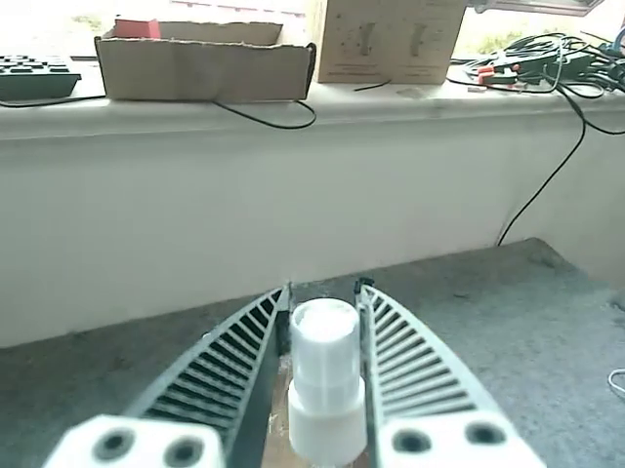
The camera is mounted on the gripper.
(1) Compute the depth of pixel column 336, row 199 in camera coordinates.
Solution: 22.8 in
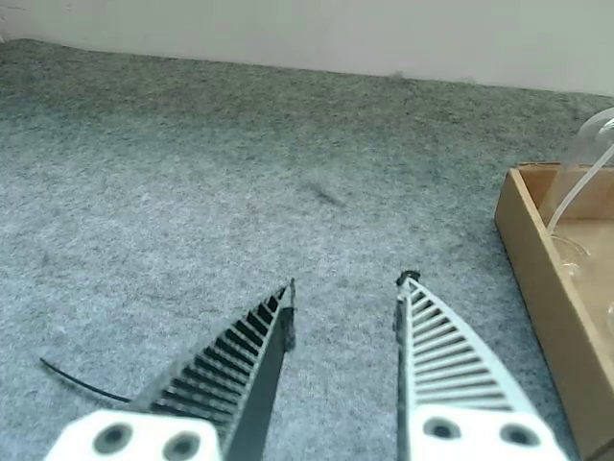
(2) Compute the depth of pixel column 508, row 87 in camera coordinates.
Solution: 15.8 in
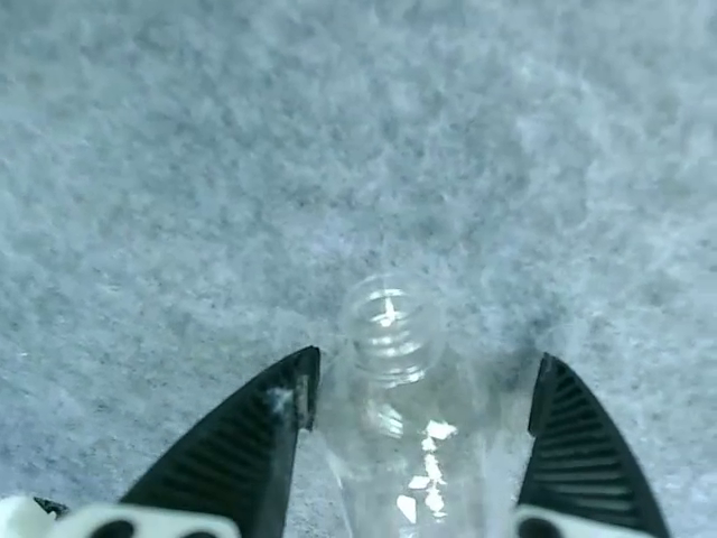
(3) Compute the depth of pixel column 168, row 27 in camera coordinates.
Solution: 3.8 in
